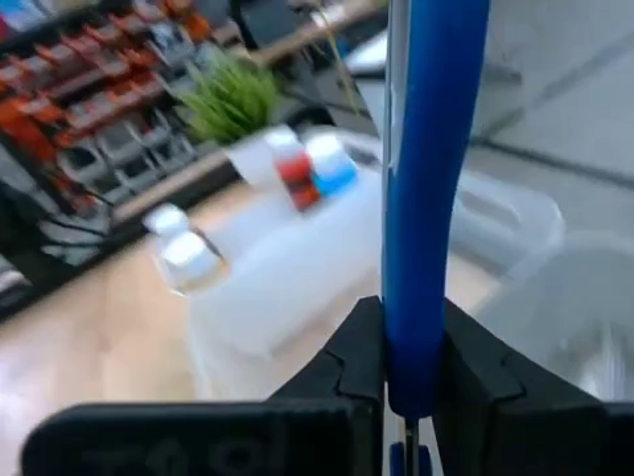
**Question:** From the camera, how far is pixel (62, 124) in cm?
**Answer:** Approx. 200.2 cm.

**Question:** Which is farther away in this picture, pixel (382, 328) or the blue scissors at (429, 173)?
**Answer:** Pixel (382, 328).

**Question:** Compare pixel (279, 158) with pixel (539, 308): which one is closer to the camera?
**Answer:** Pixel (539, 308).

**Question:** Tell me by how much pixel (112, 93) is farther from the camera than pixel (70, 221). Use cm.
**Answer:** Approx. 131.8 cm.

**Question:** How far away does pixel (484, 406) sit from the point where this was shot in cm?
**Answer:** Approx. 6.2 cm.

